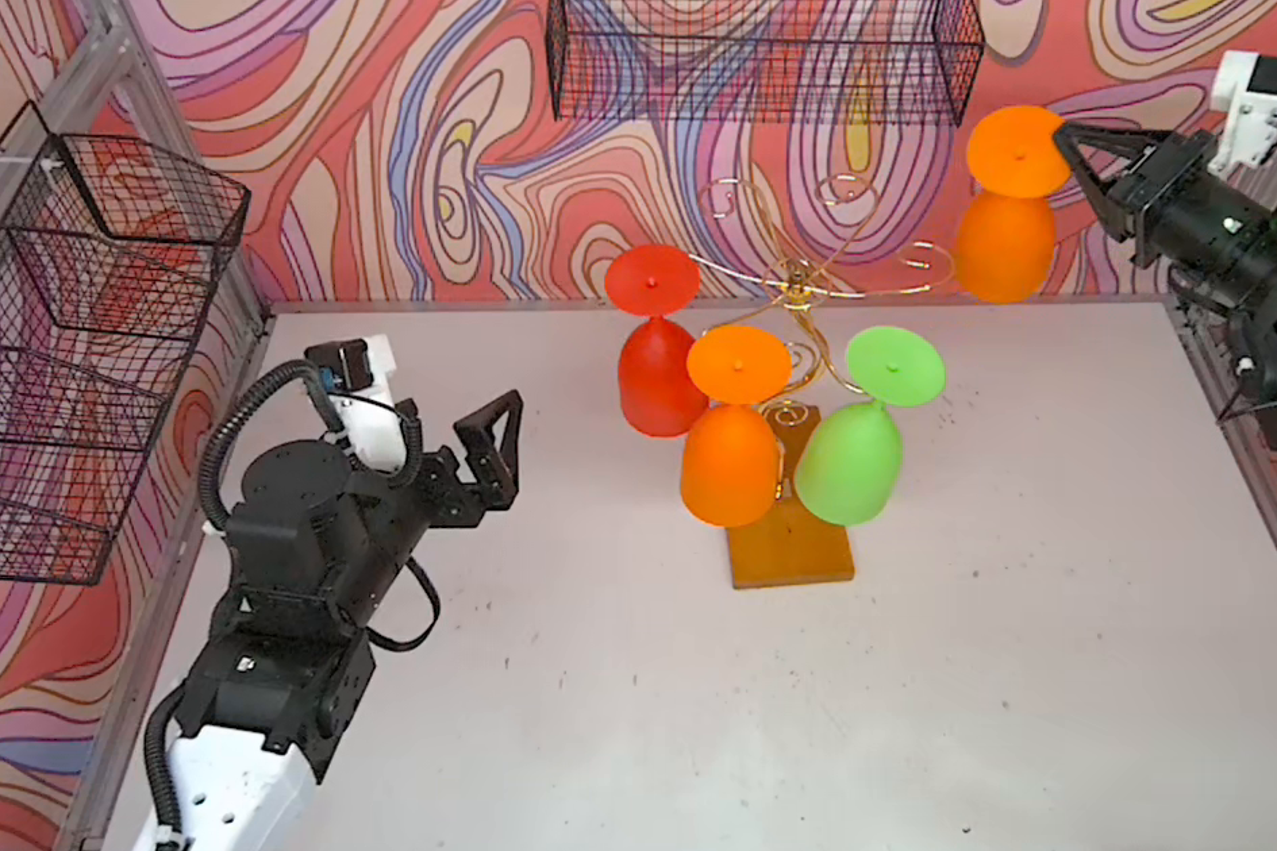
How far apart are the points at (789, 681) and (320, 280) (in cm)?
76.7
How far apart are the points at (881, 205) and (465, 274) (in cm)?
52.0
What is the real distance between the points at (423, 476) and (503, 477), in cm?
5.2
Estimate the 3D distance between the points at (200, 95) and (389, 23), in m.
0.22
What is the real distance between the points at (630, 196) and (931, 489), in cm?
48.4
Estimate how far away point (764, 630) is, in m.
0.96
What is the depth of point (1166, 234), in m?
0.65
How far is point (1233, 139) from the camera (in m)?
0.65
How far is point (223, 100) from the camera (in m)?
1.05
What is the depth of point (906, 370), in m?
0.73
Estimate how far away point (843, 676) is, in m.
0.93
